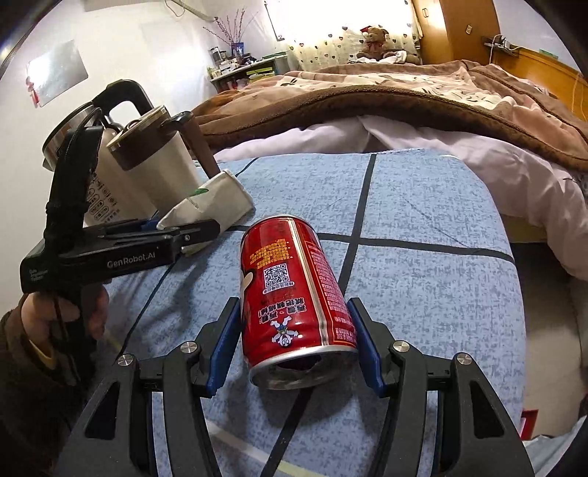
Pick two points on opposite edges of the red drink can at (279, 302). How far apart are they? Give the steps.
Physical span ~ 4.7 cm
Edges: (241, 306), (342, 296)
Apparent span = sqrt((342 - 241)**2 + (306 - 296)**2) = 101 px
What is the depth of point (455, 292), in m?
0.11
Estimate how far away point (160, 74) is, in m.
1.19
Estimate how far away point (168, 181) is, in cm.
22.7
